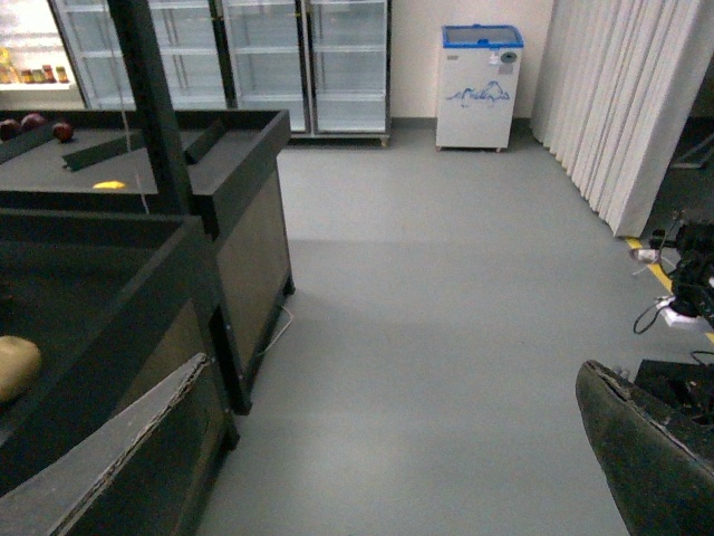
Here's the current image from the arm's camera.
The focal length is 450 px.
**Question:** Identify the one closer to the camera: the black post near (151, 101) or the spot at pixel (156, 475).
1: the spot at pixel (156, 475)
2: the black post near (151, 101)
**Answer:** 1

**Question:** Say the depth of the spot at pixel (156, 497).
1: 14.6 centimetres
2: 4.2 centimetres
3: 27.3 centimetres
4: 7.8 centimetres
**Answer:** 4

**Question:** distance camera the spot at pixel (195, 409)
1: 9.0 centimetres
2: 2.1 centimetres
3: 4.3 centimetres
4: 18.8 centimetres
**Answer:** 1

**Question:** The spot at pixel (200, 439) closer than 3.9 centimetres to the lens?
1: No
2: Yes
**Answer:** 1

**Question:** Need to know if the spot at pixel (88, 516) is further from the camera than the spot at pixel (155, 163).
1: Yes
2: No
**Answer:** 2

